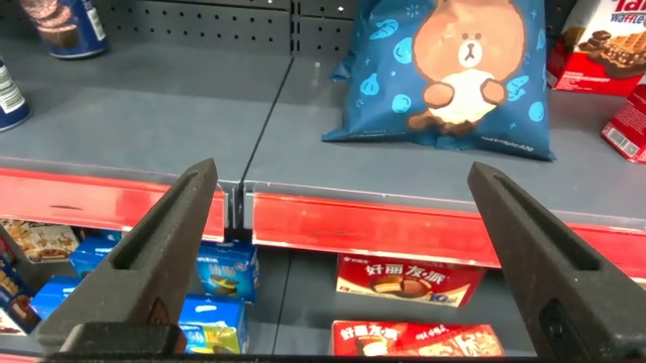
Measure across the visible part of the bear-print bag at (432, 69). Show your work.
Real span ≈ 16.1 cm
Endpoints: (354, 63), (544, 80)
Apparent span = √((544 - 354)² + (80 - 63)²) = 191 px
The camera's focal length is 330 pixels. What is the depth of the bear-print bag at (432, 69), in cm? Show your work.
Distance = focal length × real span / apparent span = 330 × 16.1 / 191 = 27.8 cm
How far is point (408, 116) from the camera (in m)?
0.294
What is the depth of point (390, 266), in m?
0.604
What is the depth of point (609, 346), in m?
0.063
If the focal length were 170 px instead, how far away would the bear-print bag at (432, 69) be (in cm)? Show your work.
Distance = focal length × real span / apparent span = 170 × 16.1 / 191 = 14.3 cm
